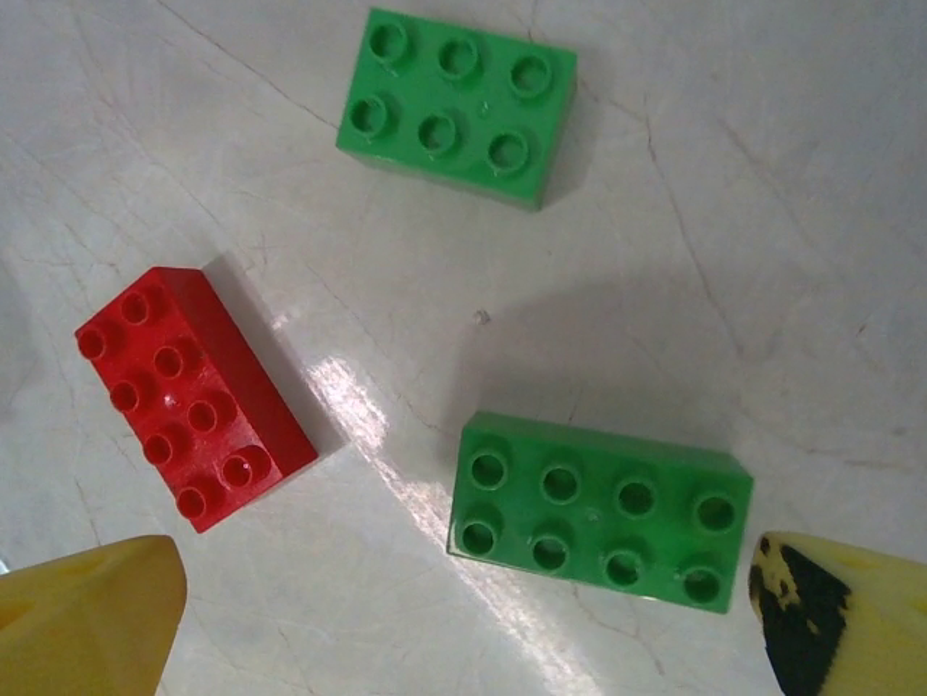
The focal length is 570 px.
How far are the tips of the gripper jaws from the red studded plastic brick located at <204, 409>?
8.7cm

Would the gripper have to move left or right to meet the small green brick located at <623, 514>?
Right

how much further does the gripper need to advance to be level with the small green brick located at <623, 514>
2.5cm

